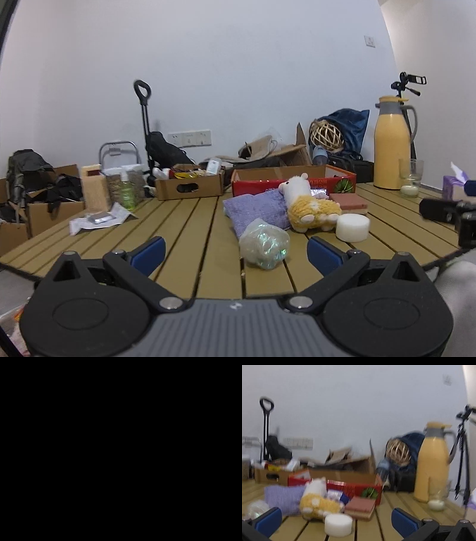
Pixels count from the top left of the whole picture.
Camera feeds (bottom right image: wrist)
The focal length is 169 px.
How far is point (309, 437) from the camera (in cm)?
133.0
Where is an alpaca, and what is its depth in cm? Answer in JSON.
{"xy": [317, 503], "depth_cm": 39.7}
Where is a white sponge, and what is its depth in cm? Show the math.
Location: (338, 524)
Opposite edges: (324, 525), (352, 525)
Apparent size = 352 - 324 = 28 px
Physical size ~ 5.9 cm
Distance = focal length * physical size / apparent size = 169 * 5.9 / 28 = 35.6 cm
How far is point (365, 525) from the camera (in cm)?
39.6
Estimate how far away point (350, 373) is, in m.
1.226
